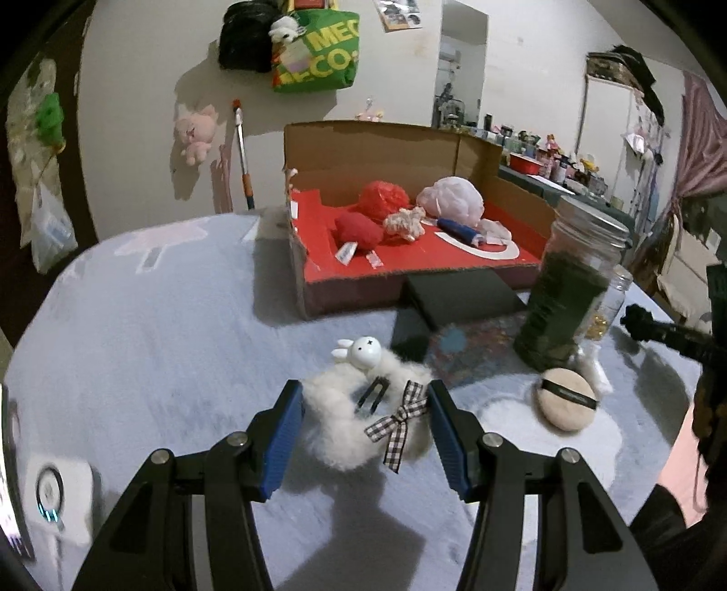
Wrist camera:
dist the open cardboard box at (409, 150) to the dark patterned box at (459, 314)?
36.0 cm

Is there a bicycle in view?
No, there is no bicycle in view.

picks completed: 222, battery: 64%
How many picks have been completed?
222 picks have been completed.

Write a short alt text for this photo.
A gripper reaches toward a fluffy white item with a checked bow on a cluttered table.

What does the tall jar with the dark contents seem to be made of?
It seems to be made of clear glass or clear plastic.

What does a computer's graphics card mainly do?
It mainly does the work of producing the images shown on the screen.

